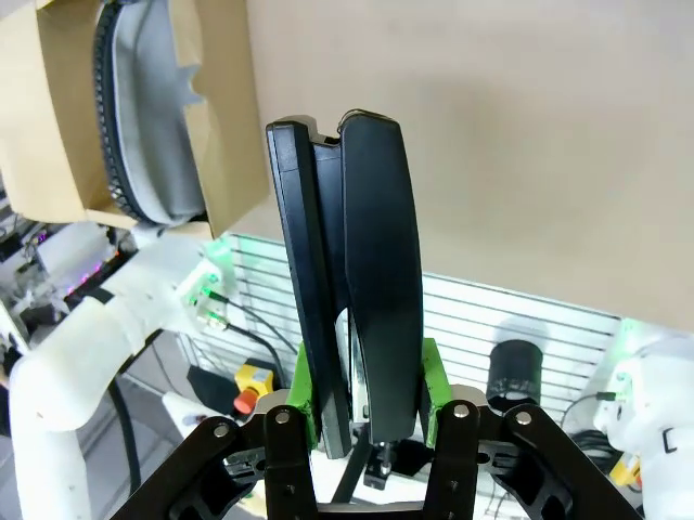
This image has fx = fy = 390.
Prompt: How far is the black stapler at x=352, y=239 from where the picture was taken in centimetres? Answer in a sentence.
Response: The camera is 10.3 cm from the black stapler at x=352, y=239.

Prompt: Estimate depth: the surface at x=222, y=150. (Unit: centimetres) Tell me briefly.
Response: 27.4 cm from the camera.

Prompt: the depth at the surface at x=182, y=278 in centimetres? Answer in a sentence.
Response: I'd say 59.1 cm.

